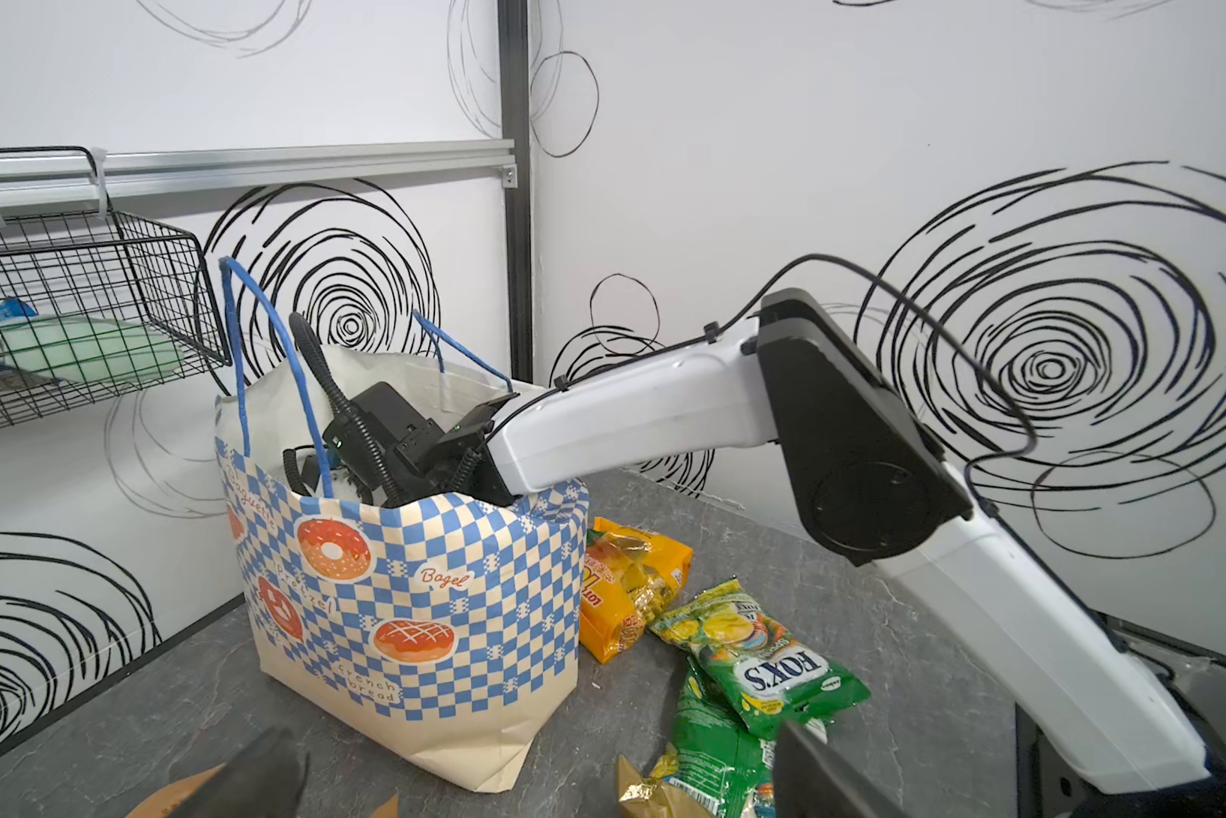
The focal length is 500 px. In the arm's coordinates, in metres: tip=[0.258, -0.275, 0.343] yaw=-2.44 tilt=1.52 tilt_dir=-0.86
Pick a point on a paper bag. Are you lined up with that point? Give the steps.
Paper bag: pixel (416, 617)
Spot straight below the gripper: below the image
Error right in the image ~ -0.075 m
Error up in the image ~ 0.171 m
Image right, in the arm's axes = (cos(yaw), sin(yaw)) = (cos(-2.44), sin(-2.44)) = (-0.764, -0.645)
Image up, in the arm's axes = (-sin(yaw), cos(yaw)) = (0.645, -0.764)
Move = error right * image right + error up * image up = -0.075 * (-0.764, -0.645) + 0.171 * (0.645, -0.764) = (0.168, -0.082) m
Target = tip + move = (0.258, -0.275) + (0.168, -0.082) = (0.426, -0.357) m
Length of the move = sqrt(0.168**2 + (-0.082)**2) = 0.187 m
Lined up (within 0.02 m)? 0.187 >= 0.02, so no
